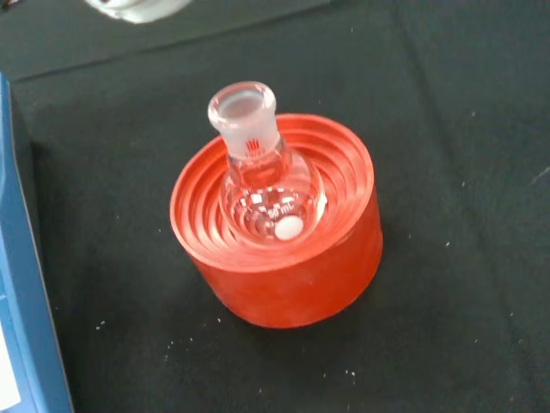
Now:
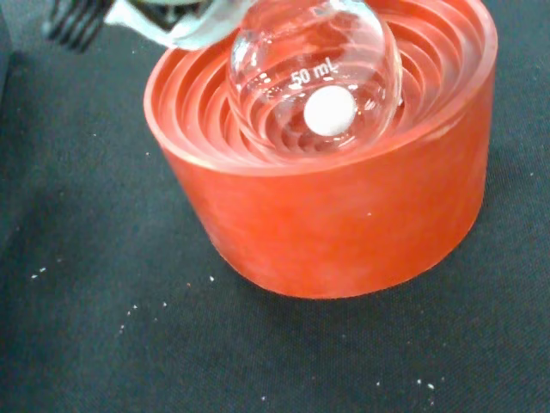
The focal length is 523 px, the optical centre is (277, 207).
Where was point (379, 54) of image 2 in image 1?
[309, 182]
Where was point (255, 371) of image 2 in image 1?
[253, 376]
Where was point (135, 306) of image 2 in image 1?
[172, 342]
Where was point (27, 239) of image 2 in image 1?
[86, 301]
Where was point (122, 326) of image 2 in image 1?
[166, 356]
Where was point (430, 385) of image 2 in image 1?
[353, 373]
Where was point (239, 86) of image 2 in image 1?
[227, 205]
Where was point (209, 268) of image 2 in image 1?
[216, 312]
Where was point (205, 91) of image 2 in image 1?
[205, 199]
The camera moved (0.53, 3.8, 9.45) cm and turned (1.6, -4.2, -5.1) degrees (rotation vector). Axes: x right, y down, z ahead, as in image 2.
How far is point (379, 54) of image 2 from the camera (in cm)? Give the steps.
Same point in image 1: (309, 182)
Lens distortion: small
With the camera's turn undone = (309, 182) rotated by (-1.6, 4.2, 5.1) degrees = (349, 201)
Disparity in y = 201 − 54 = 147 px
Pixels from centre = 201 − 207 = -6 px
Depth = (focal length × move down − pixels from centre × move ahead) ÷ disparity = (523 × 3.8 − (-6) × 9.45) ÷ 147 = (1987.4 − (-56.7)) ÷ 147 = 2044.1 ÷ 147 = 13.9 cm
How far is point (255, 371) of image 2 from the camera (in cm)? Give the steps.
Same point in image 1: (253, 376)
Lens distortion: small
With the camera's turn undone = (253, 376) rotated by (-1.6, 4.2, 5.1) degrees = (276, 391)
Disparity in x = 276 − 255 = 21 px
Pixels from centre = 276 − 277 = -1 px
Depth = (focal length × move right − pixels from centre × move ahead) ÷ disparity = (523 × 0.53 − (-1) × 9.45) ÷ 21 = (277.19 − (-9.45)) ÷ 21 = 286.64 ÷ 21 = 13.6 cm
